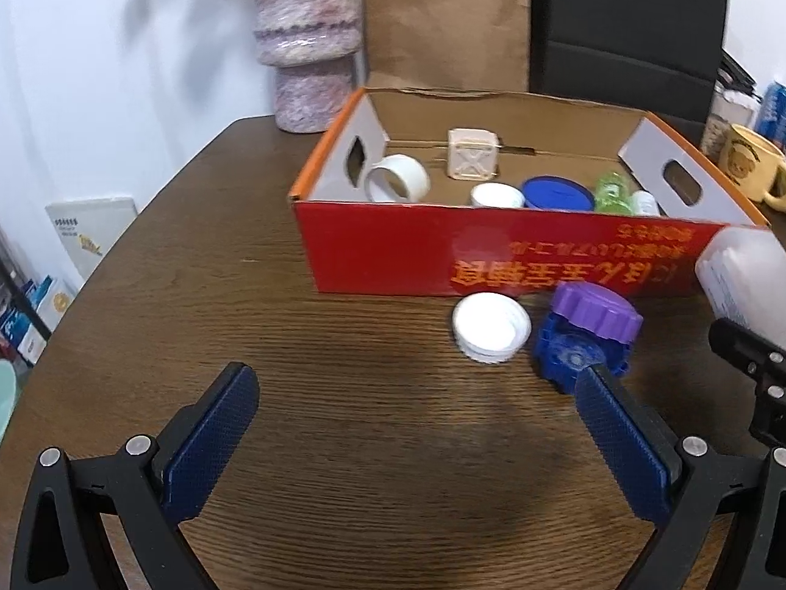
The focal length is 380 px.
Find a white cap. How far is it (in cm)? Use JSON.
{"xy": [491, 326], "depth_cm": 19.5}
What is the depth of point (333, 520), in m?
0.13
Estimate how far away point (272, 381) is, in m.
0.18
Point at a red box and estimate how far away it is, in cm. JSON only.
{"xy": [436, 246], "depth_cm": 20.1}
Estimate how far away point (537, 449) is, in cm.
15.5
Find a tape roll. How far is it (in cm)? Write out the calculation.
Position in the image: (399, 180)
Endpoints: (365, 178), (429, 178)
Apparent span = 429 − 365 = 64 px
Actual span ≈ 4.9 cm
Depth = focal length × actual span / apparent span = 380 × 4.9 / 64 = 29.1 cm
